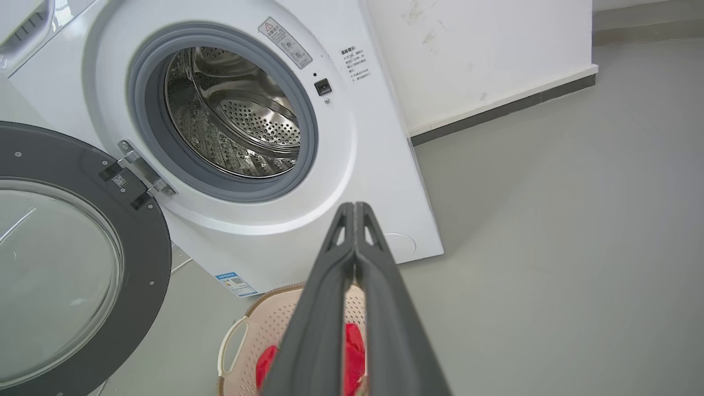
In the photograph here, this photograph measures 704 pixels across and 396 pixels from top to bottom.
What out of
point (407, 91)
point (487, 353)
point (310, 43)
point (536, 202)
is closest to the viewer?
point (310, 43)

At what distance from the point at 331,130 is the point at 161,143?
0.346 metres

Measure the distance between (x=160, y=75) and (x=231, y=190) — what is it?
0.249m

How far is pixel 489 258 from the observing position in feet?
2.048

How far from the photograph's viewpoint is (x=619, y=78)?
2.953ft

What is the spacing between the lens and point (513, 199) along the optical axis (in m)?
0.721

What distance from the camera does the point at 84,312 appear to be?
44.6 centimetres

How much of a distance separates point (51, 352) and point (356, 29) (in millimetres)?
687

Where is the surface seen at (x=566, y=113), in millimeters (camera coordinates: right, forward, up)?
(724, 883, 270)

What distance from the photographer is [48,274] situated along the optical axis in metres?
0.413

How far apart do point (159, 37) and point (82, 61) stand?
150mm

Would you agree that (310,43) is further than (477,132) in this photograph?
No

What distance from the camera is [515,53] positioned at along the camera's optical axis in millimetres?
900

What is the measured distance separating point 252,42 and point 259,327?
563 mm

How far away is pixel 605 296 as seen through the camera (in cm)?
47.3

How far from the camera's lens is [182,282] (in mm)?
1078

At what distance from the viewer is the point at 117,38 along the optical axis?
1.345 feet

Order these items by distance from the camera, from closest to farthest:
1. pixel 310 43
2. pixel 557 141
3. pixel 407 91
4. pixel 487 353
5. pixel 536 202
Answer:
pixel 310 43 → pixel 487 353 → pixel 536 202 → pixel 557 141 → pixel 407 91

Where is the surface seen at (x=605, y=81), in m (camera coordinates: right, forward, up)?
(0.903, 0.917, 0.398)

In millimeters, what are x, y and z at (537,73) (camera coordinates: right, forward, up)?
(657, 931, 424)

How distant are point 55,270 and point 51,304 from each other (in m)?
0.054

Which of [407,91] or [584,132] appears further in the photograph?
[407,91]

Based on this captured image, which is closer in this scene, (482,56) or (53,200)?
(53,200)
